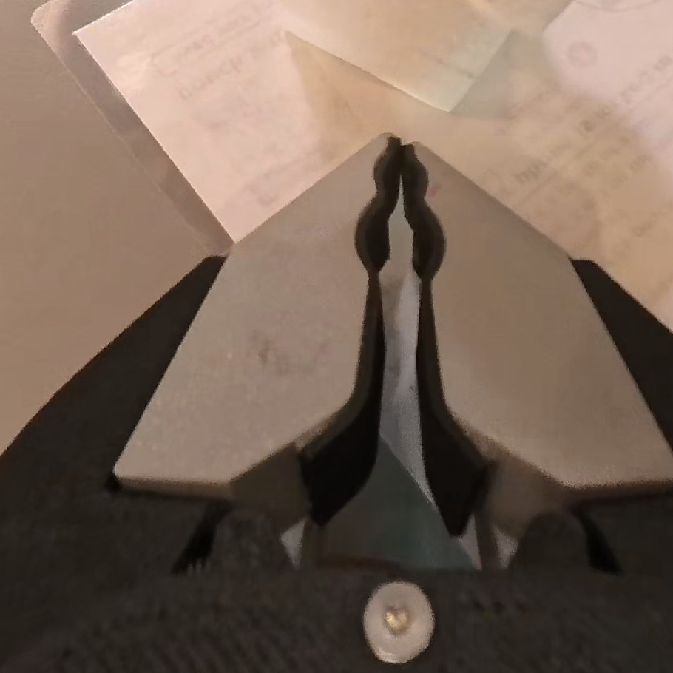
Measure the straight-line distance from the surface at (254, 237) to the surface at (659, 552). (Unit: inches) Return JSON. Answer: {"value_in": 2.8}
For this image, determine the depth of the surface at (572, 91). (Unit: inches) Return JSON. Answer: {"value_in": 5.7}
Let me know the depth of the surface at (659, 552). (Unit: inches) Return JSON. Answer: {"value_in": 2.4}
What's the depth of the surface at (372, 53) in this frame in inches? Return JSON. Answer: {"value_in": 5.2}
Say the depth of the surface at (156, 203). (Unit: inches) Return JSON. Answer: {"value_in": 5.5}
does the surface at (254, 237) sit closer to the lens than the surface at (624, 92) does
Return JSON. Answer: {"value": true}
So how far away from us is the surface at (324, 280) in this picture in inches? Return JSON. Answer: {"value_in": 3.6}
